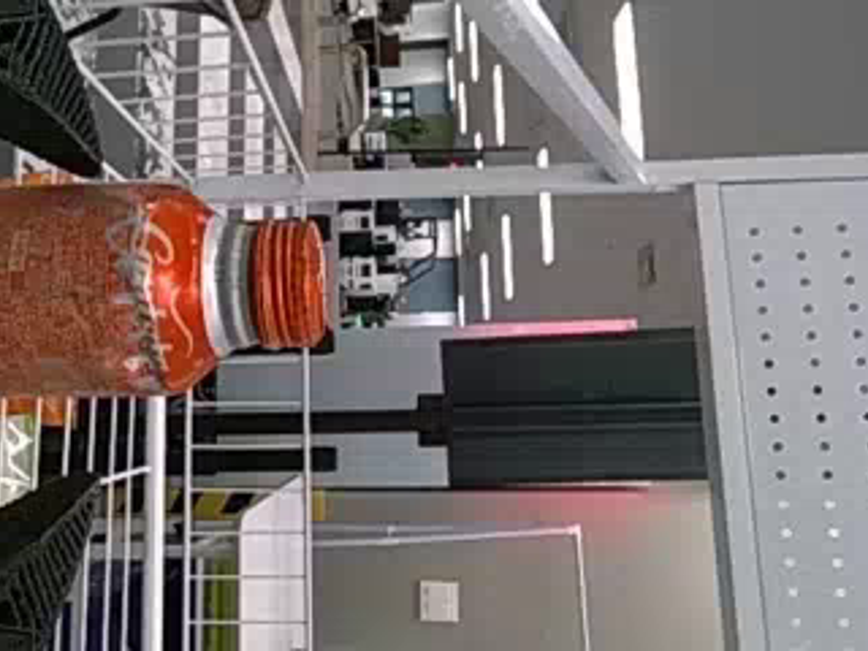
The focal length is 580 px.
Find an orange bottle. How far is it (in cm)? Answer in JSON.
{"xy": [44, 288], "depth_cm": 15.2}
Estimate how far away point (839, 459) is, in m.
0.33
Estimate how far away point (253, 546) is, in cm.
106.6
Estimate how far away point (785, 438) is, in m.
0.34
